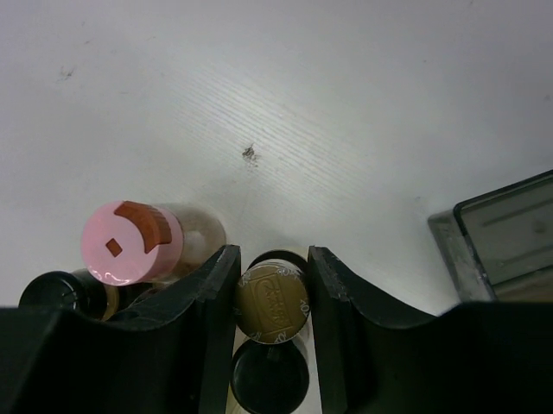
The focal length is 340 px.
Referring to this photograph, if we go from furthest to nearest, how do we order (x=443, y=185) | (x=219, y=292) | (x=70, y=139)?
1. (x=70, y=139)
2. (x=443, y=185)
3. (x=219, y=292)

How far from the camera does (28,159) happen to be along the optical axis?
313 mm

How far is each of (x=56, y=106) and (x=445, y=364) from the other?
37.4 centimetres

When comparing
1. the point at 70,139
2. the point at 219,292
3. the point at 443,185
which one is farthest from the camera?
the point at 70,139

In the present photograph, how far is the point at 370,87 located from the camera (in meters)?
0.28

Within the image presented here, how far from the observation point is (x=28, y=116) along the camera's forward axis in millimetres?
318

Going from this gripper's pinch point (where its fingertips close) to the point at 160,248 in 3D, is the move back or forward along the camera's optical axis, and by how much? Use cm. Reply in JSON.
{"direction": "forward", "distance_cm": 3.3}

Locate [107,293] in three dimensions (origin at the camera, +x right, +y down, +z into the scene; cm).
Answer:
(-10.2, 5.4, 20.9)

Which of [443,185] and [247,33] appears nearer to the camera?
[443,185]

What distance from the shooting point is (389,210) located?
271 mm

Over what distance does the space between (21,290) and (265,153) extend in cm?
24.9

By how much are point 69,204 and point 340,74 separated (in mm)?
265

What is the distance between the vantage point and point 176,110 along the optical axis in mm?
301

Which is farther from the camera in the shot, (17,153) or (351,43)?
(17,153)

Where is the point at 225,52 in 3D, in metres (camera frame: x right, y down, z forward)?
(-0.043, -0.137, 0.302)

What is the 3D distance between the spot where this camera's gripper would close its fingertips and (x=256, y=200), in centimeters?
13.8

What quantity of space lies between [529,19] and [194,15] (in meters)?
0.28

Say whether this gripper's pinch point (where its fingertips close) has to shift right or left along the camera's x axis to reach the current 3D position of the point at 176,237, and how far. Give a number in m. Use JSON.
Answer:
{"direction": "left", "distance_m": 0.057}

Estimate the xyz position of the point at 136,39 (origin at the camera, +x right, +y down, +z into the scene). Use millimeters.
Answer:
(-128, -155, 314)

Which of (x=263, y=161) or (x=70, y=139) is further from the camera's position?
(x=70, y=139)

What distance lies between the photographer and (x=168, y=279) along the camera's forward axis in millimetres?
204

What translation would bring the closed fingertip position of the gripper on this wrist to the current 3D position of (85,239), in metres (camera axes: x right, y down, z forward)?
(-0.103, -0.002, 0.037)

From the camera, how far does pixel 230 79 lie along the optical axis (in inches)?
11.76

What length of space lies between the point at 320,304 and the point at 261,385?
0.276 feet

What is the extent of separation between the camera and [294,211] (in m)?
0.28

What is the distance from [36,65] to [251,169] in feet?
0.78

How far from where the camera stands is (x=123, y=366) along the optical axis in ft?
0.15
